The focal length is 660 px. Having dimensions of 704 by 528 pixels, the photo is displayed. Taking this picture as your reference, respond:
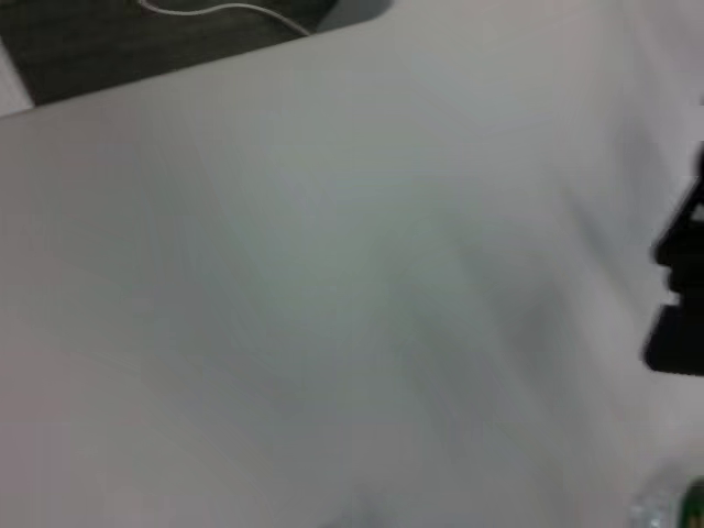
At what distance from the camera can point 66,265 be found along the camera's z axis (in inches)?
8.41

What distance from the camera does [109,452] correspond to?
205 millimetres

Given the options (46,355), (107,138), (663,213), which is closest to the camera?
(46,355)

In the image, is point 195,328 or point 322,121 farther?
point 322,121

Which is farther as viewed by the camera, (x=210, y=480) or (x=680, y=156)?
(x=680, y=156)

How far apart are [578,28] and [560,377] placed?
0.22 m

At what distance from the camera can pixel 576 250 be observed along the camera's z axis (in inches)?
13.81

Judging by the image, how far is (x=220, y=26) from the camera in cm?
115.3

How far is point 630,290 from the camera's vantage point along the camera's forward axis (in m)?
0.37

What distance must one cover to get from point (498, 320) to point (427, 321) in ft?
0.14

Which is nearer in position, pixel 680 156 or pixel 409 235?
pixel 409 235

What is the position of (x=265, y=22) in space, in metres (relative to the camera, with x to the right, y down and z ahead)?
(-0.169, -0.439, 1.210)

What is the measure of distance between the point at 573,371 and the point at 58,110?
0.818ft

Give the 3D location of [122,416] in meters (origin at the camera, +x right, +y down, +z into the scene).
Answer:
(-0.074, 0.047, 0.210)

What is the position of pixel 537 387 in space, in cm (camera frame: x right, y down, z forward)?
(8.2, 5.6, 30.9)

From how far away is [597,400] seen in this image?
328mm

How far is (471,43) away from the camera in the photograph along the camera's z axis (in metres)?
0.35

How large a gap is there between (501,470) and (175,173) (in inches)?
7.06

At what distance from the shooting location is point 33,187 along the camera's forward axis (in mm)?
215

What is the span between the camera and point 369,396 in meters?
0.26

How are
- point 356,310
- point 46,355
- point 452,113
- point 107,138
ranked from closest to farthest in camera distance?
point 46,355 → point 107,138 → point 356,310 → point 452,113
